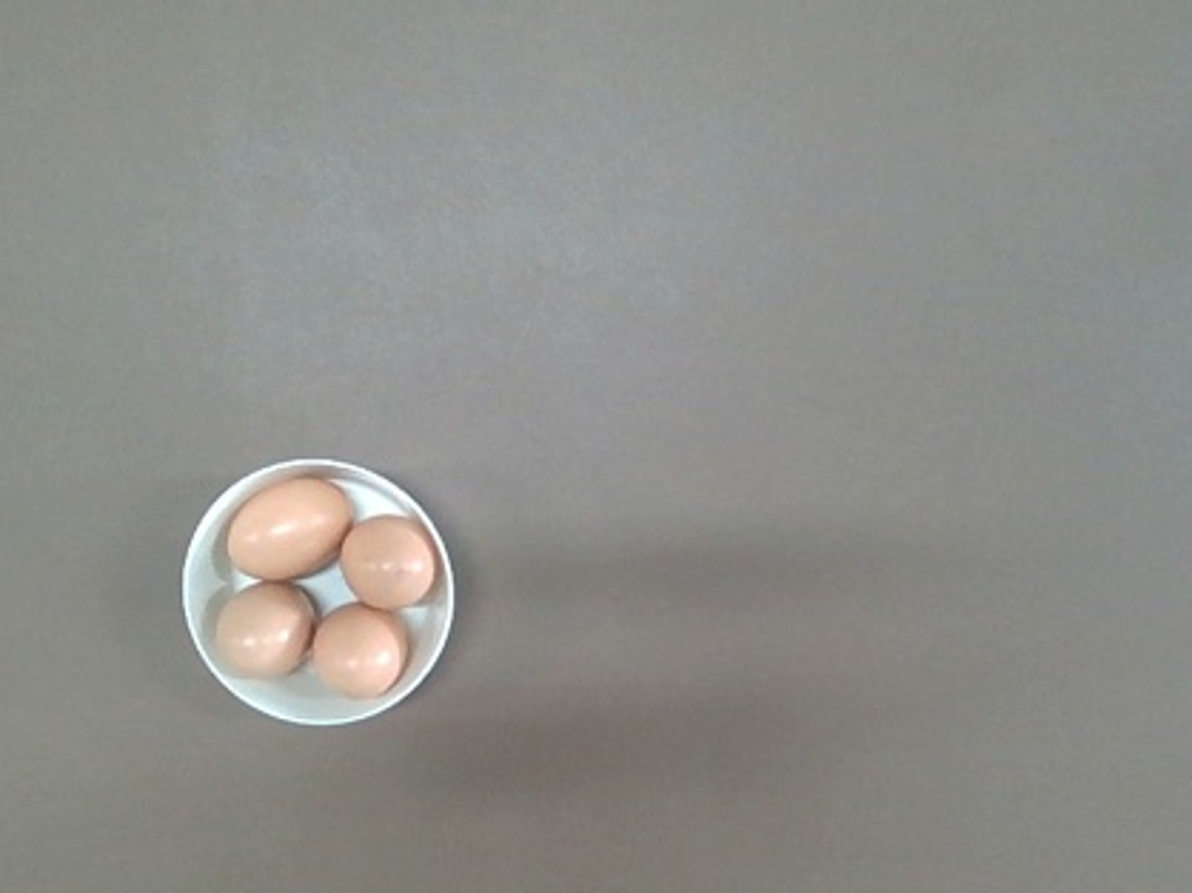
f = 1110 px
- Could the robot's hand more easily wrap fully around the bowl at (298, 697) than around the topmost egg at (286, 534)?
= no
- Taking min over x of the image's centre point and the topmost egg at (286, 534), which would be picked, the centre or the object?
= the object
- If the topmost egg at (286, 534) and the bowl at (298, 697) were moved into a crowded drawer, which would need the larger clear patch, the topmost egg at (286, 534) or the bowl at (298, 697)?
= the bowl
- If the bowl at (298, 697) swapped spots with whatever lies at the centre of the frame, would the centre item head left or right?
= left
